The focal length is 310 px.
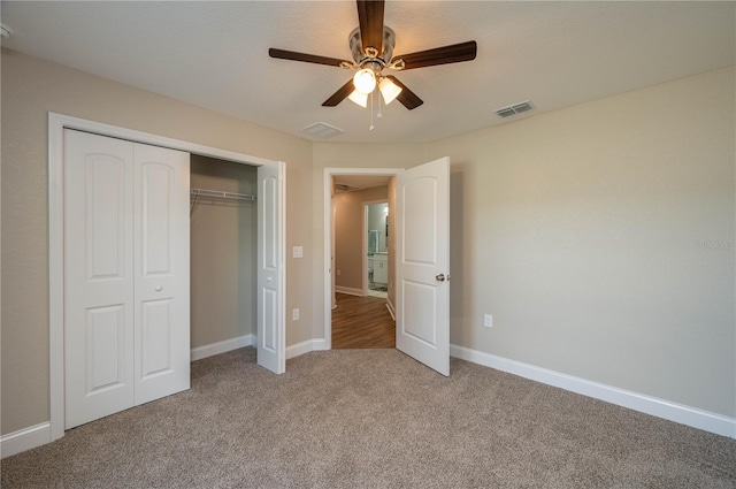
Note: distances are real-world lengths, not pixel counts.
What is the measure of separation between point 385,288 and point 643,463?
249 inches

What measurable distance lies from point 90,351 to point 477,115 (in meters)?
3.60

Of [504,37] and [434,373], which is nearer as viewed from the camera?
[504,37]

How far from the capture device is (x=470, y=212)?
10.7 ft

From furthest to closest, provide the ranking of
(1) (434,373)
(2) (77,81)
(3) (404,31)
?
1. (1) (434,373)
2. (2) (77,81)
3. (3) (404,31)

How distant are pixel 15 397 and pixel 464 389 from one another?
3073 mm

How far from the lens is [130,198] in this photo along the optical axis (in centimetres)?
231

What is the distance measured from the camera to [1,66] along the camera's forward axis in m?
1.82

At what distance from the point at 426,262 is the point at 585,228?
1.39m

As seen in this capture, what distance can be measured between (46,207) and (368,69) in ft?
7.22

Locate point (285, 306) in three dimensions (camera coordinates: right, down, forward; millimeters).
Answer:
(-863, 652, 3217)

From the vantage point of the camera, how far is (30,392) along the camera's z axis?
1910mm

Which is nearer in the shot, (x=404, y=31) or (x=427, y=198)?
(x=404, y=31)

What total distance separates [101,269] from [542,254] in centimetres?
355

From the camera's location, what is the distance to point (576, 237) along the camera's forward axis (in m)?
2.60

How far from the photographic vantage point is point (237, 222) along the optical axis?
3.57 metres

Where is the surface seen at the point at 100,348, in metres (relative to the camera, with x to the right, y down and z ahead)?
(-1.92, 0.74, 2.20)

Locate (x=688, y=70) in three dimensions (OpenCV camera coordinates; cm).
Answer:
(215, -117, 206)

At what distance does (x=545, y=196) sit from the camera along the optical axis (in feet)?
9.09

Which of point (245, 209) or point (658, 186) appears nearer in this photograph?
point (658, 186)

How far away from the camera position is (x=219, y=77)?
7.15ft

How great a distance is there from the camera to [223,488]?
1.58 metres

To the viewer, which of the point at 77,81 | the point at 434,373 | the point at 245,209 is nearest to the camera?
the point at 77,81
